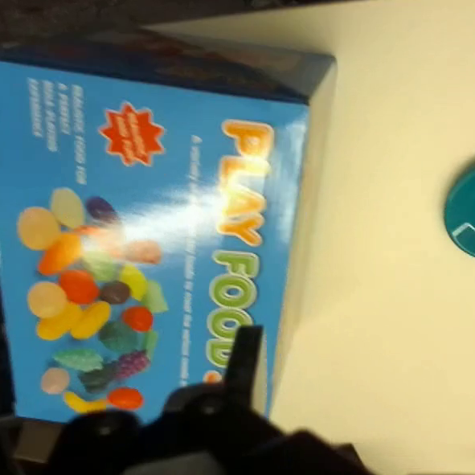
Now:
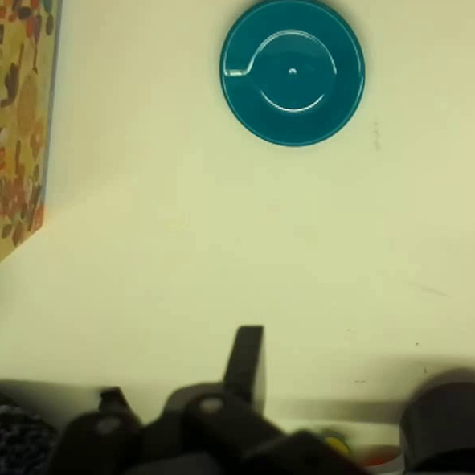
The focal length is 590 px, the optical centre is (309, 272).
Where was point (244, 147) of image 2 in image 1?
[461, 265]
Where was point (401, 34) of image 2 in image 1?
out of view
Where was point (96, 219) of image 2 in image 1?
[340, 323]
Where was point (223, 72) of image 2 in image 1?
[447, 216]
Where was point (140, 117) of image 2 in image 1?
[377, 249]
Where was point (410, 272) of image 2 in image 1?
out of view
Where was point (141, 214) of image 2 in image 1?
[375, 316]
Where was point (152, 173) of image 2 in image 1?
[385, 287]
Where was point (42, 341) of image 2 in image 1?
[293, 411]
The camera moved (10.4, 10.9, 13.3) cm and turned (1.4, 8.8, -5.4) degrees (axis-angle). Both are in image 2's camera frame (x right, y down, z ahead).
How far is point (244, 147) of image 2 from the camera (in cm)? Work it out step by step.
In image 1: (461, 265)
Lens distortion: small
Without the rotation = (461, 265) rotated by (-1.4, -8.8, 5.4) degrees = (367, 289)
Shift in y = 289 − 147 = 142 px
Pixels from centre = 289 − 272 = 17 px
Depth = (focal length × move down − pixels from centre × move ahead) ÷ shift = (590 × 10.9 − 17 × 13.3) ÷ 142 = (6431 − 226.1) ÷ 142 = 6204.9 ÷ 142 = 43.7 cm
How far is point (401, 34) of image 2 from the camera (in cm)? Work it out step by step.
In image 1: out of view, so can't triangulate
Estimated depth ≈ 39.8 cm
